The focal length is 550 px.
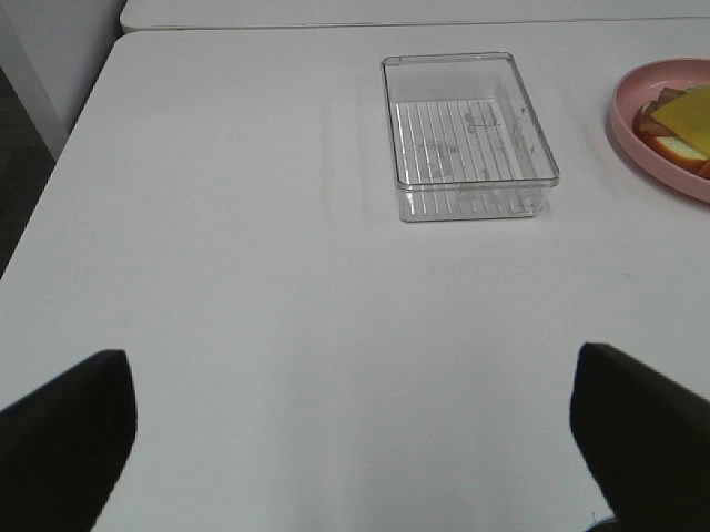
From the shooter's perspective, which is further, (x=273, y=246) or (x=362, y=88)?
(x=362, y=88)

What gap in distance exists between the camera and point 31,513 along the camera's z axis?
0.276 feet

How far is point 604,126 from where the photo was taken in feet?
1.844

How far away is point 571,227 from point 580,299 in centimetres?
7.6

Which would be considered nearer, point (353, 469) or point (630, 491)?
point (630, 491)

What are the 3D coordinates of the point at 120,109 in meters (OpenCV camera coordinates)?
(-0.248, -0.141, 0.588)

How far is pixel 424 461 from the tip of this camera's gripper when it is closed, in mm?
256

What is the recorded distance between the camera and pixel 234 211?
0.491 metres

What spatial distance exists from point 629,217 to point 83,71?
0.589m

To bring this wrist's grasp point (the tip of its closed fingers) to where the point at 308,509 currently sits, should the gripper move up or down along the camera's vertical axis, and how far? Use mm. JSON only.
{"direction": "down", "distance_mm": 129}

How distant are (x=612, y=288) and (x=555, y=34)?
0.379 m

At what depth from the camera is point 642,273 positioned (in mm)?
443

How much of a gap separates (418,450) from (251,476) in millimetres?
107

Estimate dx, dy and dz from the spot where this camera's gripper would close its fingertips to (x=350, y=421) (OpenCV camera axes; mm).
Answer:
(-2, 88, 245)

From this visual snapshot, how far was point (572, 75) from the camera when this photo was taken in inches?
24.39

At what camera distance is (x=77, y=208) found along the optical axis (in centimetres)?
49.4

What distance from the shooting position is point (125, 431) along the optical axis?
0.380 feet

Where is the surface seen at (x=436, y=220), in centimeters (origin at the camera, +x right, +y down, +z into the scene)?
(7.4, -1.9, 48.1)

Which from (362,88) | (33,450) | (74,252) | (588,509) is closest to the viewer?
(33,450)

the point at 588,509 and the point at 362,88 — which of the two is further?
the point at 362,88

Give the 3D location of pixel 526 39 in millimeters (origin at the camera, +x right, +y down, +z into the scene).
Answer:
(210, -246, 670)

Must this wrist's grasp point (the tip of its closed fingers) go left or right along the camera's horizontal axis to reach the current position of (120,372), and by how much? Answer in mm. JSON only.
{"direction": "left", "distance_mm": 47}

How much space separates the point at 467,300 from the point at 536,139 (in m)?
0.169

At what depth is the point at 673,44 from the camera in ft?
2.153

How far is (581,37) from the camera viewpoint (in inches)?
26.37

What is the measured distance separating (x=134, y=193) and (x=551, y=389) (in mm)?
389

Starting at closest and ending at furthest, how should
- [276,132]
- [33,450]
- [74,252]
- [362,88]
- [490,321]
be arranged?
[33,450], [490,321], [74,252], [276,132], [362,88]
